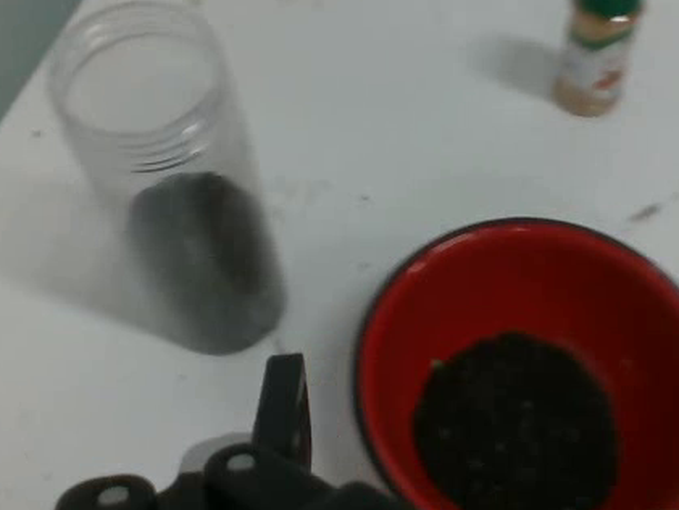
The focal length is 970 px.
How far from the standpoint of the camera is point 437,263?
1.414 ft

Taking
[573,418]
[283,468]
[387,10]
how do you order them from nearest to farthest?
[283,468] → [573,418] → [387,10]

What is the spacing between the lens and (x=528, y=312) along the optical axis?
0.458 m

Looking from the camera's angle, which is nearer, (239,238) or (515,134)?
(239,238)

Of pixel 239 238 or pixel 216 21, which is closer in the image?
pixel 239 238

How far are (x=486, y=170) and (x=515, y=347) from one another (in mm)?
111

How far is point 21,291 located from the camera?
0.502 metres

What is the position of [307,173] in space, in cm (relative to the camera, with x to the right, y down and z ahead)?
(-1.7, -4.4, 52.7)

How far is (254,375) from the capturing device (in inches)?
18.62

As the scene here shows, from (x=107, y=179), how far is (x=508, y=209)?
23.4cm

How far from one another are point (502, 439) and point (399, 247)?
11.9cm

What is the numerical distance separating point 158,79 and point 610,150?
0.911 feet

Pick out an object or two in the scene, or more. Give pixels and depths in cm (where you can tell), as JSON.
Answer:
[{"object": "spice bottle", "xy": [604, 21], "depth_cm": 47.2}, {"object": "red bowl", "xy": [554, 363], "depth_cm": 45.2}, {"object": "clear jar", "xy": [168, 176]}]

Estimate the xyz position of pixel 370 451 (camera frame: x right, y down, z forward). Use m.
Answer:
(0.012, 0.079, 0.391)

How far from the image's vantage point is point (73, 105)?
334mm

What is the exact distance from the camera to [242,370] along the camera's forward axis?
18.68 inches

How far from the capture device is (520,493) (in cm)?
41.6

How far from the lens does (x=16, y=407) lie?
0.473 metres
